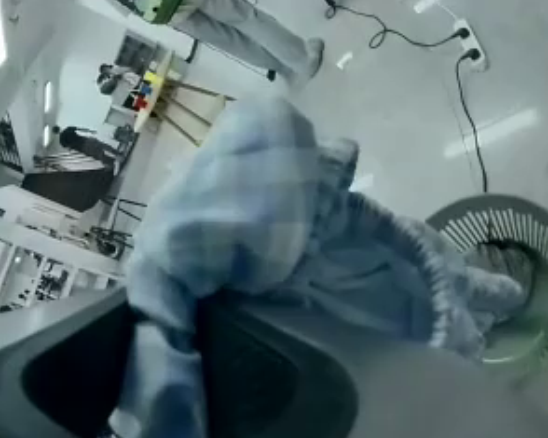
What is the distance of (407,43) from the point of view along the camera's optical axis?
3.399 feet

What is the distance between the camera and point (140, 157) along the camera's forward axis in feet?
14.248

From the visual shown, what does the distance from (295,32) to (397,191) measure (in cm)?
141.7

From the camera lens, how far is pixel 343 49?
1334 mm

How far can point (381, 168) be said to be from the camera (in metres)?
1.044

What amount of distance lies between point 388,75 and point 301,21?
1.029 metres

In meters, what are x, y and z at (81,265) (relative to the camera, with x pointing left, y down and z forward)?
(2.384, 0.720, 3.076)

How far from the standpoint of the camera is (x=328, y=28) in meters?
1.470

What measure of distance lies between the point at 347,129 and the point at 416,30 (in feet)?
1.628

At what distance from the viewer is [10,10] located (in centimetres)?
170.5

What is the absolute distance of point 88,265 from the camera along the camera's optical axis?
10.370ft

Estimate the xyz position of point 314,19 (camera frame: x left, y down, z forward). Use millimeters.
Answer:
(-346, -1243, 1608)

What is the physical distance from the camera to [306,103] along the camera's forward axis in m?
1.481

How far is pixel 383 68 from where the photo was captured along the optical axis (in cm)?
112.1

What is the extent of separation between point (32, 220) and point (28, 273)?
246.1 centimetres

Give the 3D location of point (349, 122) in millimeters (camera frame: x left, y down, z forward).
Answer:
(-339, -399, 1216)
